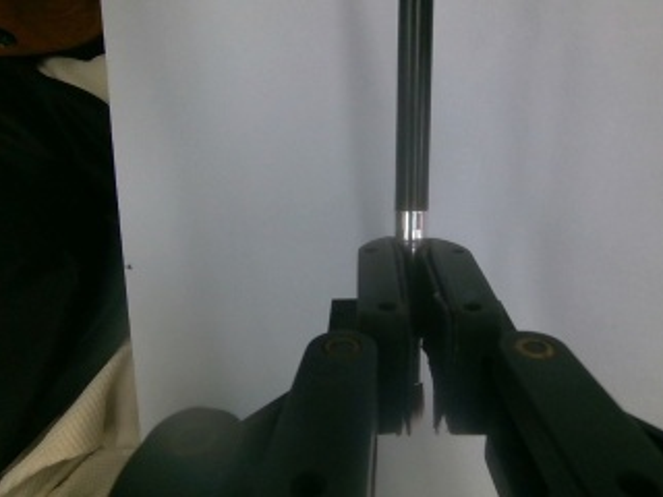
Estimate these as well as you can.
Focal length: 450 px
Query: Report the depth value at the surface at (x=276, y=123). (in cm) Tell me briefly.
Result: In this image, the depth of the surface at (x=276, y=123) is roughly 17.8 cm.
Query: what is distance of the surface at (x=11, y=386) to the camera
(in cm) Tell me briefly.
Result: From the viewpoint of this photo, the surface at (x=11, y=386) is 21.8 cm away.
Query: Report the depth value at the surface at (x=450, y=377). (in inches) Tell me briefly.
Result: The distance between the lens and the surface at (x=450, y=377) is 2.9 in.
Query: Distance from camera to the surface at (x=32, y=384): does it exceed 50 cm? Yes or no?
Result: no
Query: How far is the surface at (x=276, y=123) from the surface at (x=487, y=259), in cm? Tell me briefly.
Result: The straight-line distance between the surface at (x=276, y=123) and the surface at (x=487, y=259) is 9.6 cm.
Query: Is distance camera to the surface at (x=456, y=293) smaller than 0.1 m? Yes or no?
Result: yes
